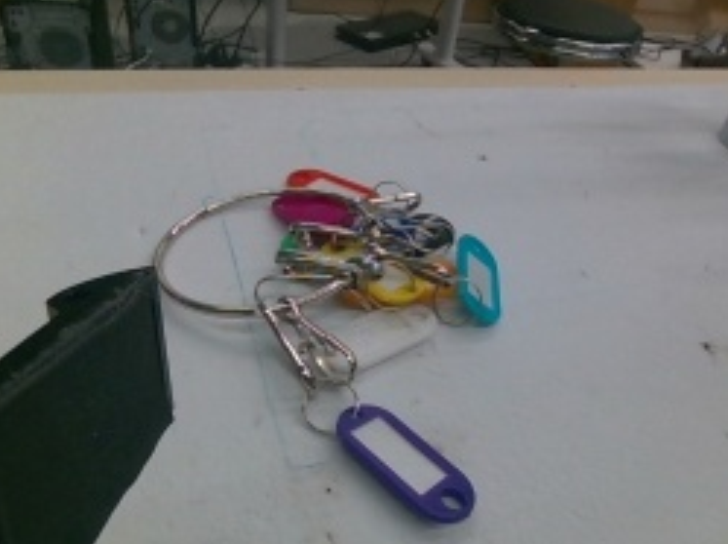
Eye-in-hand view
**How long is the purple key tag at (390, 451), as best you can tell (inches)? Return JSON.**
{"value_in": 1.9}

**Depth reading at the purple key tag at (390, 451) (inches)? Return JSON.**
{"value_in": 7.5}

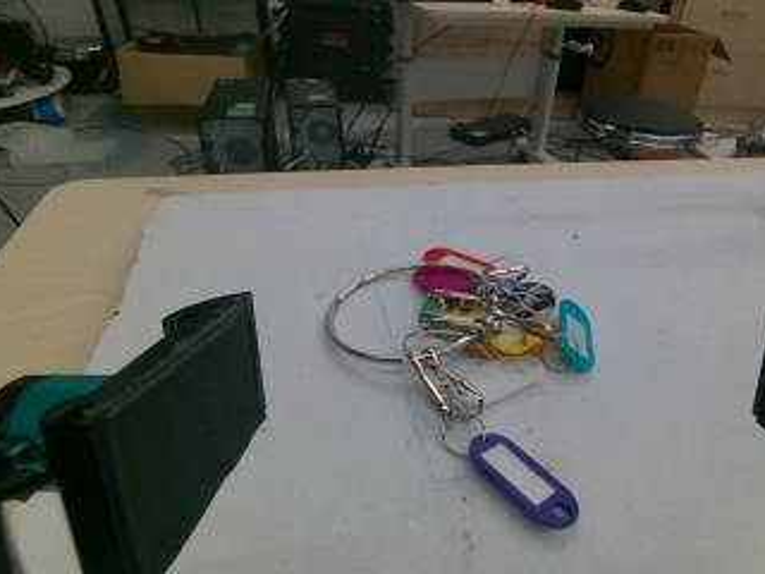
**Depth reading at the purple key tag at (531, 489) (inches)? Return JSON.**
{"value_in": 7.6}

